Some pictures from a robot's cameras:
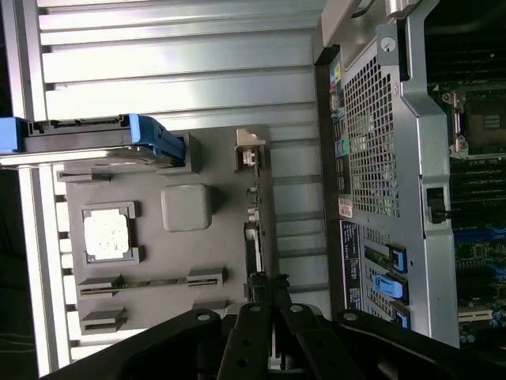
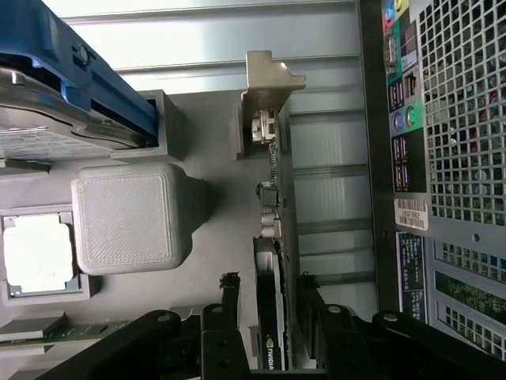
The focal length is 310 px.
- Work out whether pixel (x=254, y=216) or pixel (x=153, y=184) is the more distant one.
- Pixel (x=254, y=216).
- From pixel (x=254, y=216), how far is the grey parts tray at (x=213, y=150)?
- 5.5 centimetres.
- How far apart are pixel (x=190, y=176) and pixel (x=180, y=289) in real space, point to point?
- 8.0 centimetres.
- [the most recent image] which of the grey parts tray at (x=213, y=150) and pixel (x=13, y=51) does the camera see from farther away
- The grey parts tray at (x=213, y=150).
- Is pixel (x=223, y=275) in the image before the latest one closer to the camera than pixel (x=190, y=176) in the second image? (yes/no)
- No.
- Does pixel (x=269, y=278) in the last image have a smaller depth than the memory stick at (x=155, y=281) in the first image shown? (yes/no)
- Yes.
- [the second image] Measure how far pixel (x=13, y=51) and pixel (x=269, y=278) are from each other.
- 12.2 centimetres.
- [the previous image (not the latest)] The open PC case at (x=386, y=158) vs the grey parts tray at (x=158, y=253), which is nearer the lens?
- The open PC case.
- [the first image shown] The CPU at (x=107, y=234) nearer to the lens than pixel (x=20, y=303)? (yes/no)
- Yes.
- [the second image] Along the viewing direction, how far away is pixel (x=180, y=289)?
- 22.0 centimetres.
